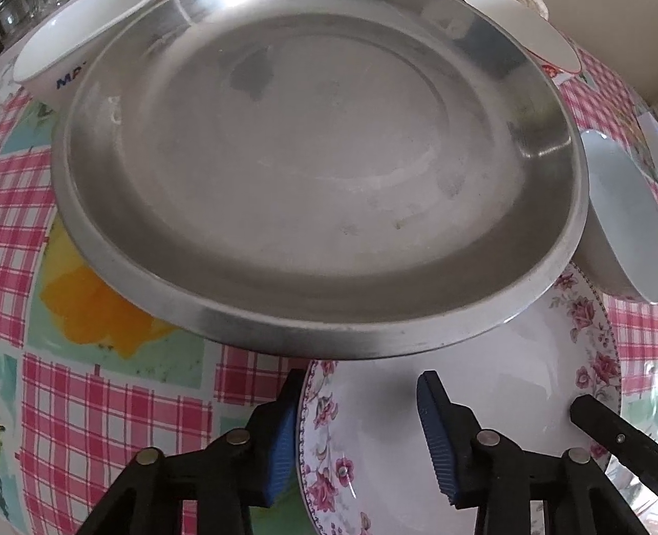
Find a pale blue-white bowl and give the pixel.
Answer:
[627,220]

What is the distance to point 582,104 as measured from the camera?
22.7cm

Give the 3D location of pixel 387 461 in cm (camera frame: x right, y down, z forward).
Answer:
(2.3, 8.1, 11.2)

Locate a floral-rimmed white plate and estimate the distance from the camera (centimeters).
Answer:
(509, 385), 13.0 centimeters

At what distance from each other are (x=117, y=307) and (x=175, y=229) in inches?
2.22

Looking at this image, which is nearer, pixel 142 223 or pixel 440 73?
pixel 142 223

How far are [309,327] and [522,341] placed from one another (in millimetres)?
124

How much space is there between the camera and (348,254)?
4.49 inches

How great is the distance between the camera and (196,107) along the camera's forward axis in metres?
0.123

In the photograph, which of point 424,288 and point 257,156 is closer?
point 424,288

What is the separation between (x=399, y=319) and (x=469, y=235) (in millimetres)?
65

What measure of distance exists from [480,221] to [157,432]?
167 millimetres

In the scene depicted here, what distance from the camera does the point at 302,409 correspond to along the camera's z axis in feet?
0.302

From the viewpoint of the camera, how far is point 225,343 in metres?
0.068

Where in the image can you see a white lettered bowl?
[84,31]

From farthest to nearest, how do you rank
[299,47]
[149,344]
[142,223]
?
1. [299,47]
2. [149,344]
3. [142,223]

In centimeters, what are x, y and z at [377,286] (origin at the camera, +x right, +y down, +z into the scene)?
(1.6, 0.6, 10.5)

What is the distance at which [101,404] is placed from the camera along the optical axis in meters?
0.107

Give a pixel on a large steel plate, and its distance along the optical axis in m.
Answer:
(315, 153), 0.125 m

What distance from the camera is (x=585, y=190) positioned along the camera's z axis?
0.326 ft

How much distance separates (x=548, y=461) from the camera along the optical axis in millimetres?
57

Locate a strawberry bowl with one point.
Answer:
(519, 25)
